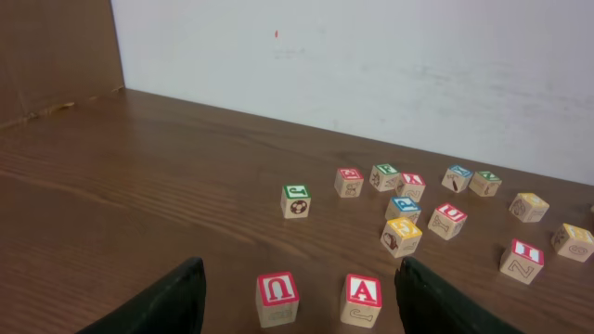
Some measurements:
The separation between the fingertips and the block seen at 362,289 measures 19.0cm.
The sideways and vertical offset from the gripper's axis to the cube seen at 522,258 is 24.2cm right and 15.8cm down.
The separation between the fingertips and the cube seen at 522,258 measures 33.8cm.
